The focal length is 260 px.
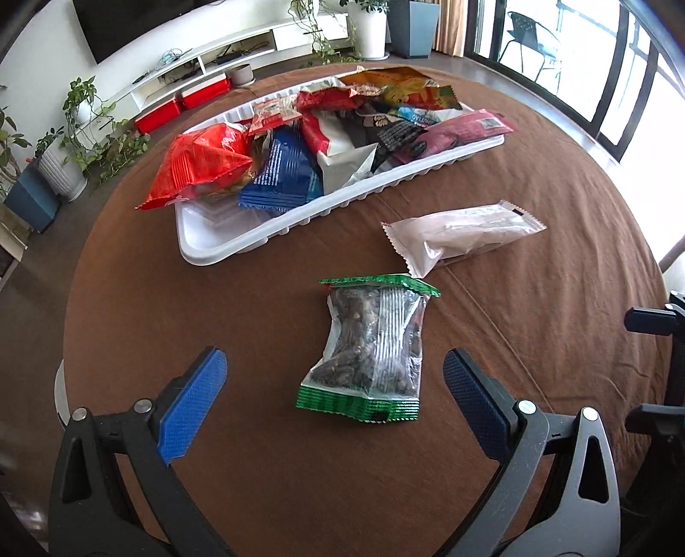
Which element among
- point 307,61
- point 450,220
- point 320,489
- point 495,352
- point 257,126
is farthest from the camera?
point 307,61

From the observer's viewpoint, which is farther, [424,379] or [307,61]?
[307,61]

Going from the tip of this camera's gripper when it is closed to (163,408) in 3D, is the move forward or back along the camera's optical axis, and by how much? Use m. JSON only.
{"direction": "back", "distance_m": 0.071}

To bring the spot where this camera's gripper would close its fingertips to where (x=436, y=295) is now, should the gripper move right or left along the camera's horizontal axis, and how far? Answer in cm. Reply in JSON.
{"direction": "right", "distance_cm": 6.0}

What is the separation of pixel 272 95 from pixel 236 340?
273mm

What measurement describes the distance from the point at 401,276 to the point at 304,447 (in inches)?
4.35

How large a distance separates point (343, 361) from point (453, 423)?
2.91 inches

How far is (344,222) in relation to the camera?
0.622 feet

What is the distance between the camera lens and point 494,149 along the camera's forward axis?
0.22 meters

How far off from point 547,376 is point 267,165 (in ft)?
0.81

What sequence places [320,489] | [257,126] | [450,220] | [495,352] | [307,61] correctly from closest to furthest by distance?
[320,489]
[495,352]
[450,220]
[257,126]
[307,61]

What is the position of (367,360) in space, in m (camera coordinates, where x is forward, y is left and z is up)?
(0.119, -0.017, -0.040)

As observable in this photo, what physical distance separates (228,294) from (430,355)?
13.5 centimetres

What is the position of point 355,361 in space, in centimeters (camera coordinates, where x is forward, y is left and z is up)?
(11.9, -1.1, -4.1)

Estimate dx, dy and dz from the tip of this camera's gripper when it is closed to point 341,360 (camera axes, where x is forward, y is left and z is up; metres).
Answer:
(-0.009, -0.005, -0.006)

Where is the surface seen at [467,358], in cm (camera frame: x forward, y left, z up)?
(8.8, -5.2, -3.2)

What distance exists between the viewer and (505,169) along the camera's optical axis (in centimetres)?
20.7

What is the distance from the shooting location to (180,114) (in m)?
1.45

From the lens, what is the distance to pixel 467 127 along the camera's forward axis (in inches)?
7.16

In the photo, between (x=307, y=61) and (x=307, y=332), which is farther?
(x=307, y=61)

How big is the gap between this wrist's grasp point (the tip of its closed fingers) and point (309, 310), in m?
0.04

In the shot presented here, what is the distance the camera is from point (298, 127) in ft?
0.64

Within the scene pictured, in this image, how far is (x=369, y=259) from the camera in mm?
173

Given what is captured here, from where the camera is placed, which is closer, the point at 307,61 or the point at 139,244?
the point at 139,244

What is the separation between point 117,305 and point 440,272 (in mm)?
264

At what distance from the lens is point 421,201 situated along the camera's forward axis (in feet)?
0.63

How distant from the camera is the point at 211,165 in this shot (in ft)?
0.47
